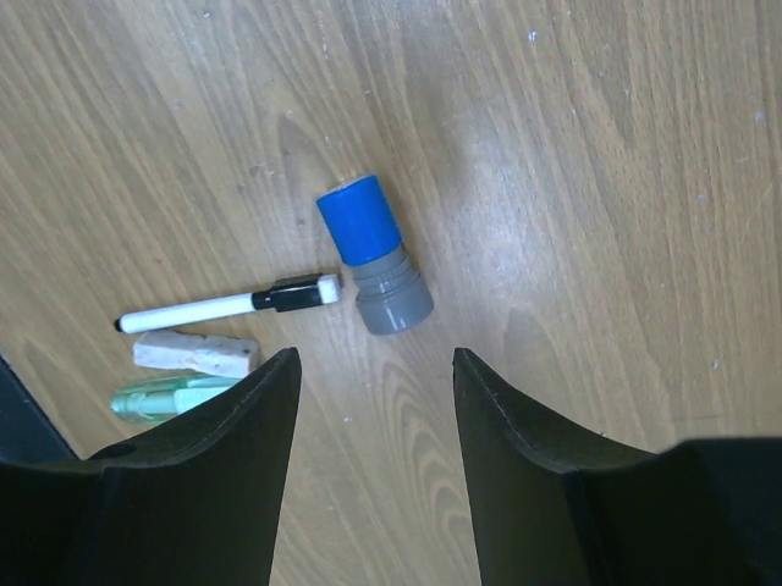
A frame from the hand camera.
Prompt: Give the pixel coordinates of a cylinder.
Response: (375, 255)

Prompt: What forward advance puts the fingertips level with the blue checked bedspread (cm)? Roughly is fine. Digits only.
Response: not visible

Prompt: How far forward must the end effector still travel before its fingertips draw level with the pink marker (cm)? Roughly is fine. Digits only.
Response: not visible

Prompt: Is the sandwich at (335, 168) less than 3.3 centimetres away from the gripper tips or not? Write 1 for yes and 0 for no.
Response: not in this picture

